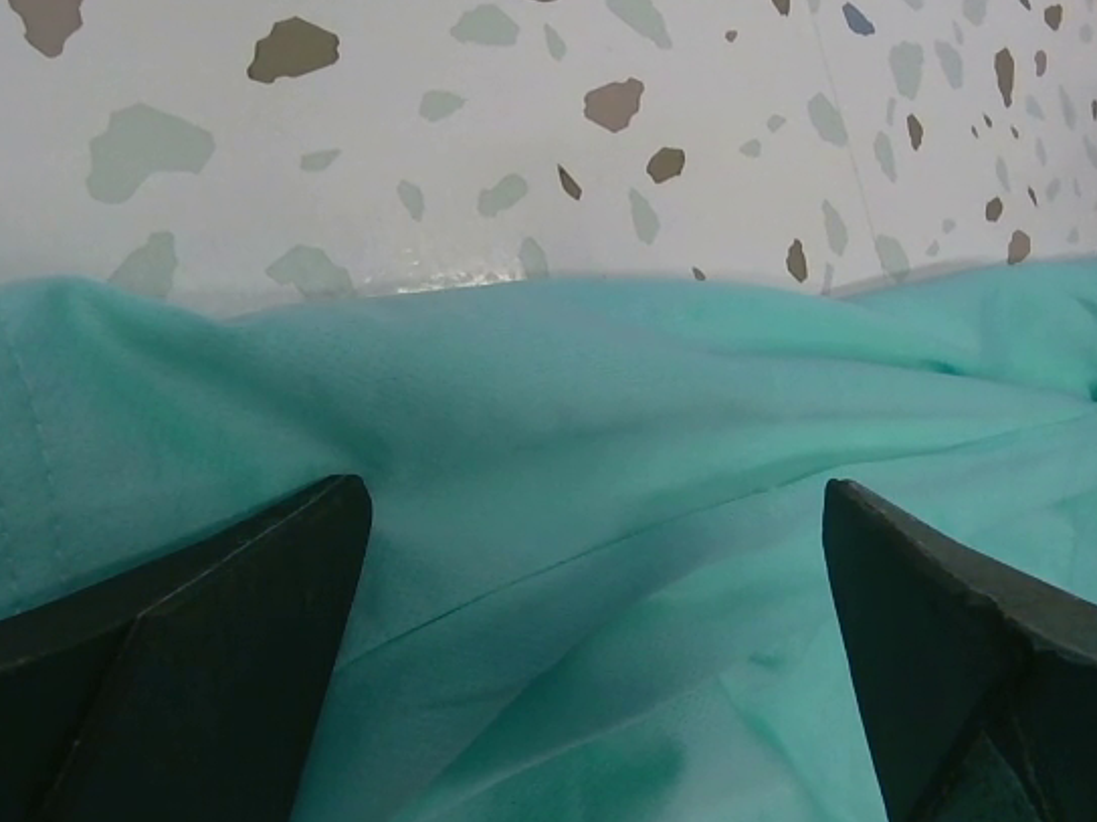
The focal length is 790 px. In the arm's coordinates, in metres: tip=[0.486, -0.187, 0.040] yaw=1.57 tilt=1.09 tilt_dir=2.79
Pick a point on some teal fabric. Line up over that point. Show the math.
Teal fabric: pixel (592, 653)
Where the gripper would land: (541, 493)
Error right in the picture: about 0.014 m
Error up in the picture: about -0.034 m
Picture right, in the arm's axes = (cos(yaw), sin(yaw)) = (cos(1.57), sin(1.57)) = (0.001, 1.000)
Picture up, in the arm's axes = (-sin(yaw), cos(yaw)) = (-1.000, 0.001)
Move = error right * picture right + error up * picture up = 0.014 * (0.001, 1.000) + (-0.034) * (-1.000, 0.001) = (0.034, 0.014) m
New position = tip + move = (0.486, -0.187) + (0.034, 0.014) = (0.520, -0.173) m
Distance to move = sqrt(0.034^2 + 0.014^2) = 0.037 m
Lined up to begin with (within 0.02 m)? 0.037 >= 0.02, so no
